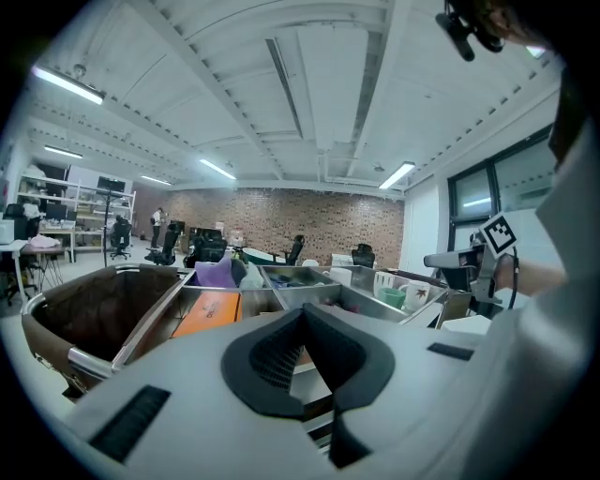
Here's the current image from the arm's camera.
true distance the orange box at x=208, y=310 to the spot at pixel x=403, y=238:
424 centimeters
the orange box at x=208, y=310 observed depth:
18 centimeters
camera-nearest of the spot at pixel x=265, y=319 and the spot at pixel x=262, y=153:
the spot at pixel x=265, y=319
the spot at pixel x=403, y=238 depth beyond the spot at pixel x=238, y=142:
97 centimeters
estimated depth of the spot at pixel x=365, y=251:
247 centimeters
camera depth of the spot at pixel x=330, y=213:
357 centimeters
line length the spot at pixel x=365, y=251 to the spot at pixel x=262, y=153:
273 centimeters
